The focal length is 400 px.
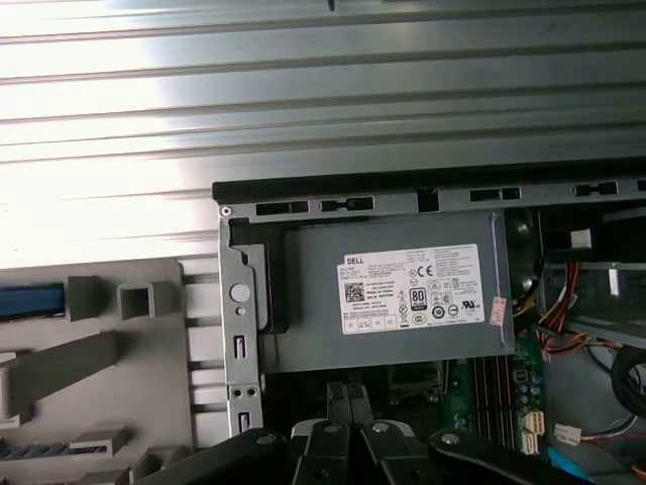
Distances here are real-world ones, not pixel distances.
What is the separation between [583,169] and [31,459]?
0.459 m

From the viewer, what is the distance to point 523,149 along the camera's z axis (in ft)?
1.261

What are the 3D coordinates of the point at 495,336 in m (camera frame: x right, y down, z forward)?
(0.094, 0.048, 0.216)

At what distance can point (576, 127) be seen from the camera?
1.268 ft

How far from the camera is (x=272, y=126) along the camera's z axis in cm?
37.9

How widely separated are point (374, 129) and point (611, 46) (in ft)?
0.822

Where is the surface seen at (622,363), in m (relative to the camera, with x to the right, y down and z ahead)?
(0.237, 0.091, 0.312)

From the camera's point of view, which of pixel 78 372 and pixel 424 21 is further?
pixel 424 21

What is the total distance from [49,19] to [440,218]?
0.416 metres

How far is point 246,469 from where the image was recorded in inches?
3.70

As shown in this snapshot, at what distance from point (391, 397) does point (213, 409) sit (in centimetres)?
16.3

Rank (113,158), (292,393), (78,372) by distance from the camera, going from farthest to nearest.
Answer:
(113,158) → (292,393) → (78,372)

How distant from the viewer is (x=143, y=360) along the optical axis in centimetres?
36.4

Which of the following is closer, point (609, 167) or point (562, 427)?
point (609, 167)

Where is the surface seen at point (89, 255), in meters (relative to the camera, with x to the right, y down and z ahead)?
(-0.219, 0.007, 0.372)

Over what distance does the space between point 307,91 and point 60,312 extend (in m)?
0.291

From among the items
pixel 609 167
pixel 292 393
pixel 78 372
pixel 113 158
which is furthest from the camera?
pixel 113 158

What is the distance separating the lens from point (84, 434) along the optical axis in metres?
0.350

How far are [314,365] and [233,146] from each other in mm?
243

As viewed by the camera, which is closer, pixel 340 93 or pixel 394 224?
pixel 394 224

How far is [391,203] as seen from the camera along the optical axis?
8.18 inches

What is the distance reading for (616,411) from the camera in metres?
0.366

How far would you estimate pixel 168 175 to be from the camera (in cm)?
37.6
